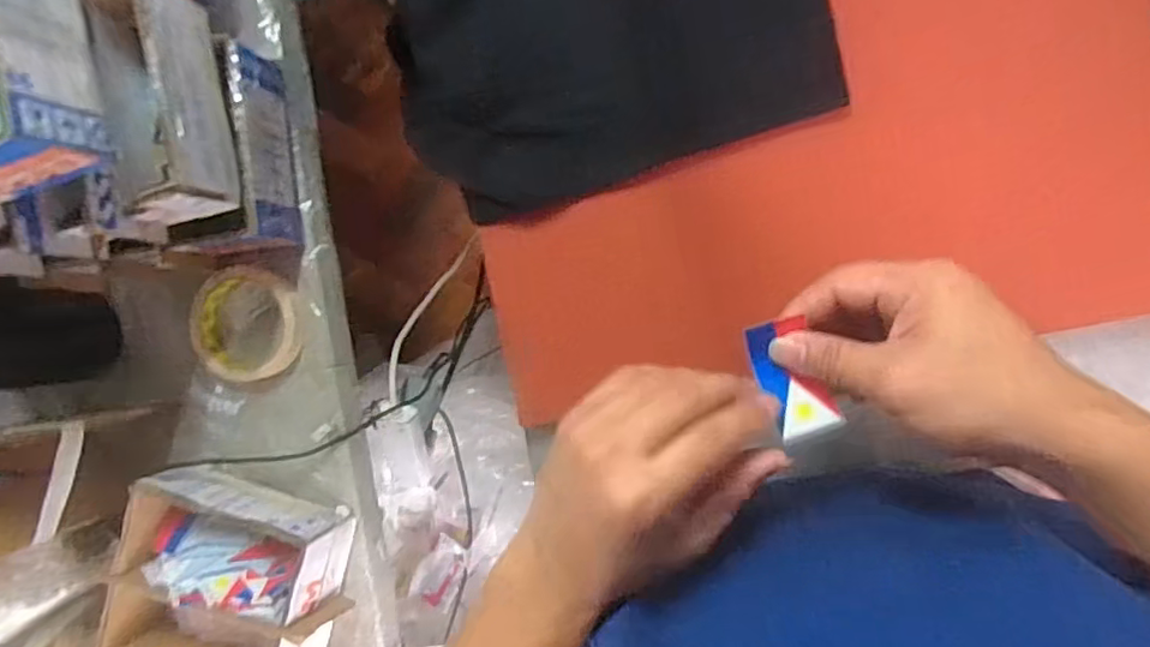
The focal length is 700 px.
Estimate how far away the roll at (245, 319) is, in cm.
58.9
